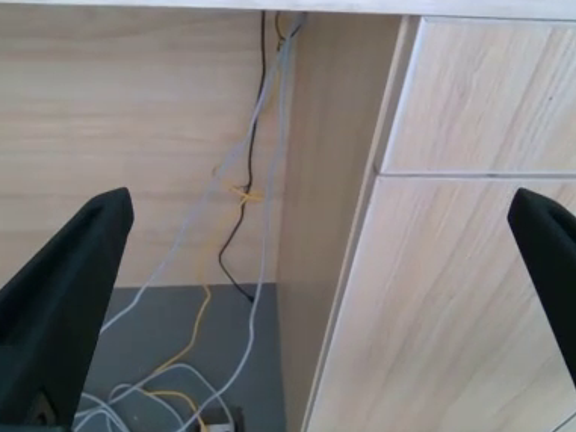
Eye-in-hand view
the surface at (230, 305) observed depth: 46 in
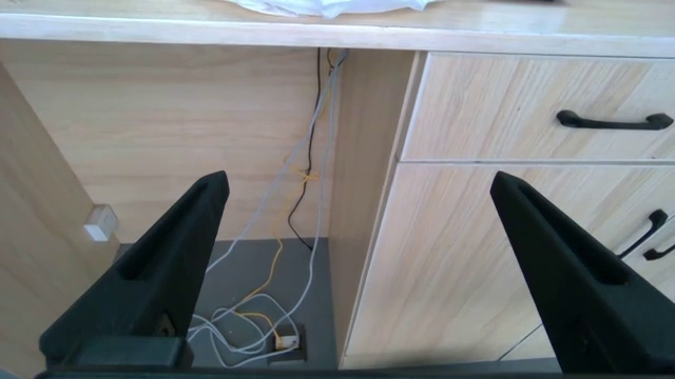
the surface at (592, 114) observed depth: 14 in
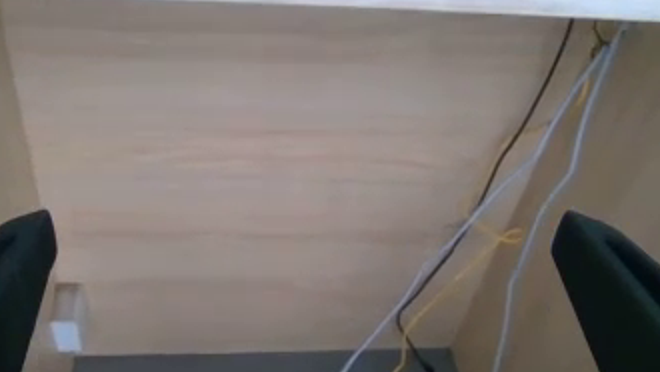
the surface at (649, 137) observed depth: 31 in
